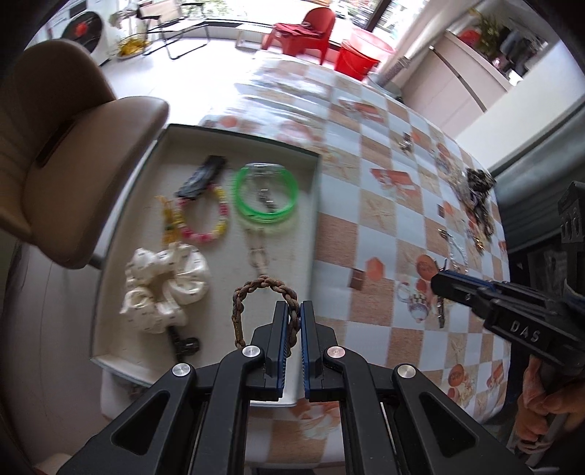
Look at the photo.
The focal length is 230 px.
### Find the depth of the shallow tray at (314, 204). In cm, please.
26 cm

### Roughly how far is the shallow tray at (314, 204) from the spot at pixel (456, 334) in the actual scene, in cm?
32 cm

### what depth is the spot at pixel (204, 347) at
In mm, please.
200 mm

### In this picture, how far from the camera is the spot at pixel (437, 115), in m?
1.01 m

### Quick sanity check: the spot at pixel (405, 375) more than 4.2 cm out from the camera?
yes

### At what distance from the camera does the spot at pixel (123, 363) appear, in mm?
164 mm

